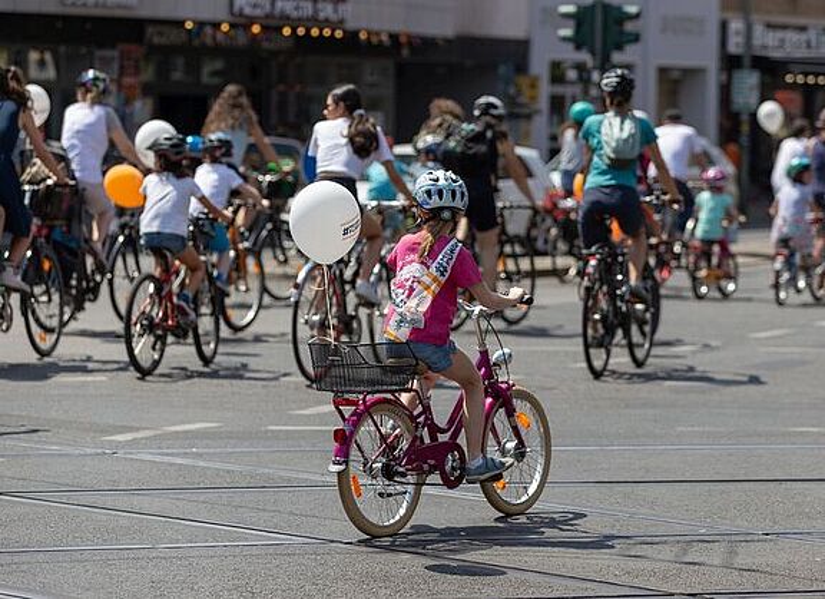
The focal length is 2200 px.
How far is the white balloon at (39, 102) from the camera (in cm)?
1871.9
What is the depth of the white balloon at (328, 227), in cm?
915.6
